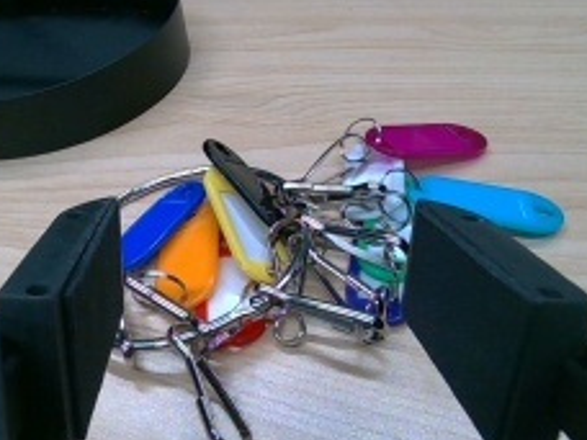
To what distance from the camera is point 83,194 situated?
0.215m

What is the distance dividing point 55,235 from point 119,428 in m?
0.080

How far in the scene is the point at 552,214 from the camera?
0.187 metres

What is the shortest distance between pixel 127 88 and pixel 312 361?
0.151 m

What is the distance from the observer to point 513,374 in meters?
0.077

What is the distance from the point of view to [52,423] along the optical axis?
0.234 feet

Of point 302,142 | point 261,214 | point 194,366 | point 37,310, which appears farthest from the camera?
point 302,142

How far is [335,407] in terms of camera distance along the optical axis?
14.7cm

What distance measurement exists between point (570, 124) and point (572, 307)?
176 millimetres

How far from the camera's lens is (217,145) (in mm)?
197

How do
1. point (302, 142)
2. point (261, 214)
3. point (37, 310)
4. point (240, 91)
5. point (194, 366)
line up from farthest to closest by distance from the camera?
point (240, 91) > point (302, 142) > point (261, 214) > point (194, 366) > point (37, 310)

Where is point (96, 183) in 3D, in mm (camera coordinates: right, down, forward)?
(-80, -15, 219)

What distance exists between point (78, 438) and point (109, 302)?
0.024m

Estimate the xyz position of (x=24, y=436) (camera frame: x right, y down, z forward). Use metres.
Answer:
(-0.036, 0.029, 0.071)

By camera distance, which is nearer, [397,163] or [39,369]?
[39,369]

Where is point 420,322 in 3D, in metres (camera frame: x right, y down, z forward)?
(0.022, 0.018, 0.102)

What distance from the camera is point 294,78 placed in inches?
10.57

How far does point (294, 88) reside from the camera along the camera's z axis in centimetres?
26.2

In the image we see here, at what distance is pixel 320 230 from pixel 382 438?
0.206ft

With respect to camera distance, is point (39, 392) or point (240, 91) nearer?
point (39, 392)

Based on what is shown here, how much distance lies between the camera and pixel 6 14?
13.68 inches

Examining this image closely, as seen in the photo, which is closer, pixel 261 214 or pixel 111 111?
pixel 261 214
